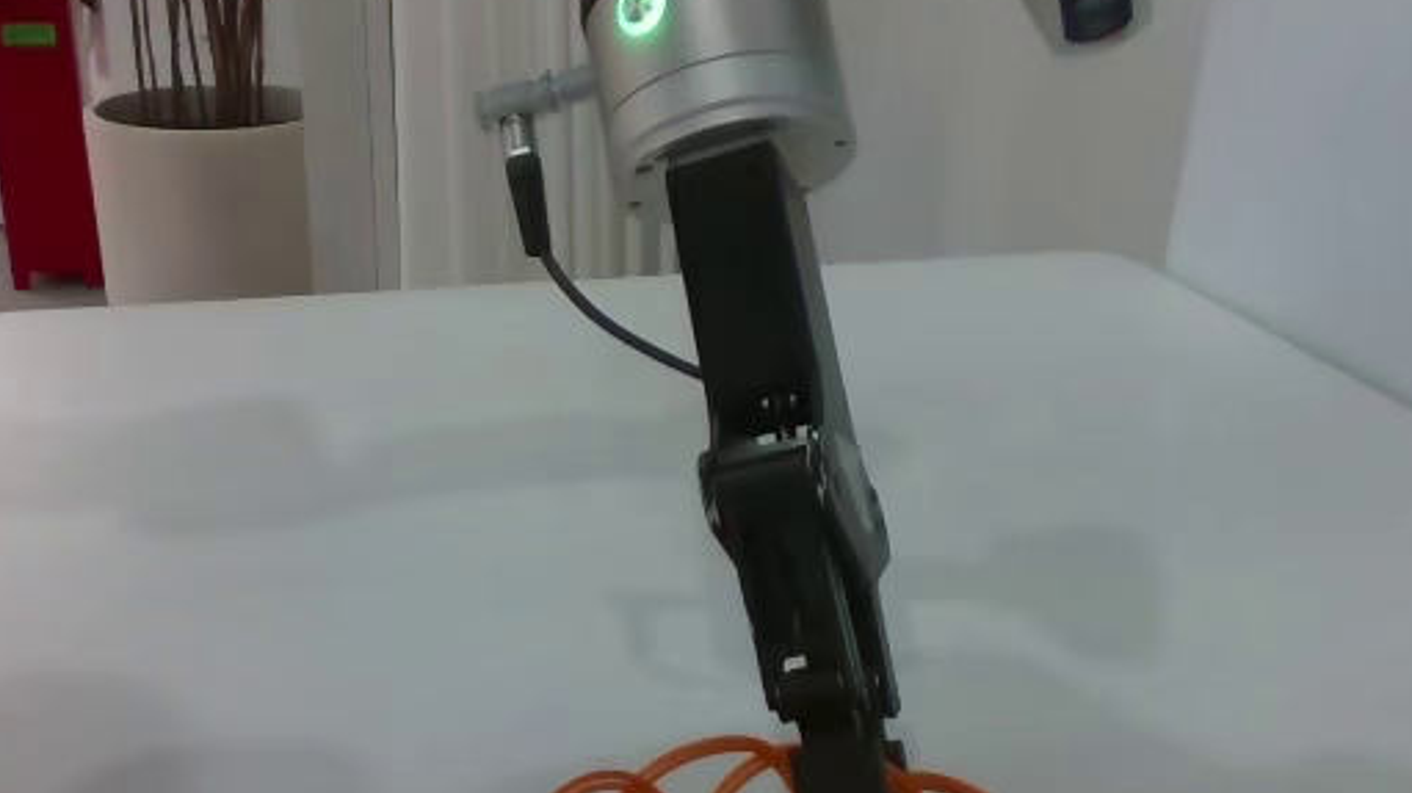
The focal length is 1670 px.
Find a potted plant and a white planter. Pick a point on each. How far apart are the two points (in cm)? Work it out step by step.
Potted plant: pixel (197, 153), depth ~ 238.9 cm
White planter: pixel (203, 214), depth ~ 244.1 cm
Difference in the image plane ~ 7.7 cm
Depth difference = 244.1 - 238.9 = 5.2 cm
Straight-line distance = sqrt(difference in the image plane**2 + depth difference**2) = sqrt(7.7**2 + 5.2**2) = 9.3 cm
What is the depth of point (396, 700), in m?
0.49
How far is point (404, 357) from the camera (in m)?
0.76
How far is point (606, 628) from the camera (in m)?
0.53
